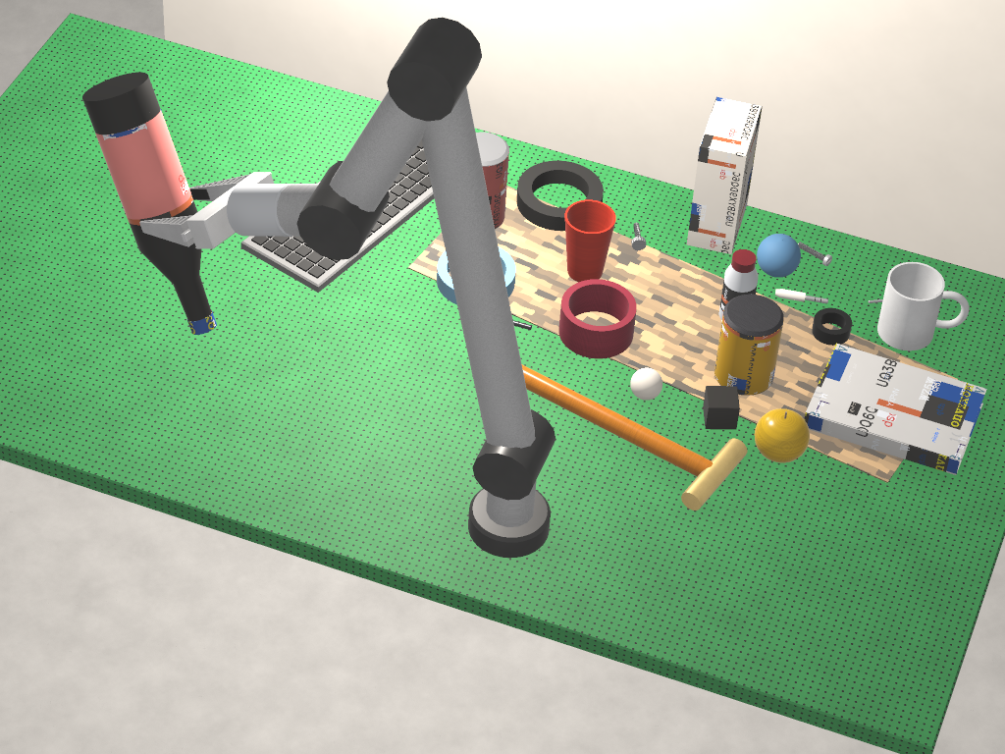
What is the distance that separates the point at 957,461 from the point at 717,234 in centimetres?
47.1

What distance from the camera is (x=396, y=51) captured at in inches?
158.08

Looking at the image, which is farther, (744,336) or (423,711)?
(423,711)

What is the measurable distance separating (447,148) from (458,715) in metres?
1.27

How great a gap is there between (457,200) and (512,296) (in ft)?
2.12

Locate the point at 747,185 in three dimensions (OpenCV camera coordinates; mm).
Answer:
(320, -251, 3488)

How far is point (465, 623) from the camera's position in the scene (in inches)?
153.43

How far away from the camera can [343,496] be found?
3.15 m

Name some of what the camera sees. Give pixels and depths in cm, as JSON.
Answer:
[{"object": "bolt", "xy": [638, 240], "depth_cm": 346.8}, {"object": "ball", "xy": [778, 255], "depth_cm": 342.1}]

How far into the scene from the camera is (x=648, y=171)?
399.1 cm

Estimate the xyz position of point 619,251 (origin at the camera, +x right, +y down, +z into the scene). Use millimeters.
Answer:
(153, -163, 3478)

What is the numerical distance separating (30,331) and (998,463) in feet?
3.95

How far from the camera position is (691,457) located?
3192 mm

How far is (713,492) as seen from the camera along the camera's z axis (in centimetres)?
317.1

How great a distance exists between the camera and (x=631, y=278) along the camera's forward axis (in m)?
3.44

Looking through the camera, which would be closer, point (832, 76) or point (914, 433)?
point (914, 433)

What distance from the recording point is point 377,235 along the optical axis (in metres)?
3.46

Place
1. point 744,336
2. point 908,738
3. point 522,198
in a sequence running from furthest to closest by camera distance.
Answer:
point 522,198
point 744,336
point 908,738
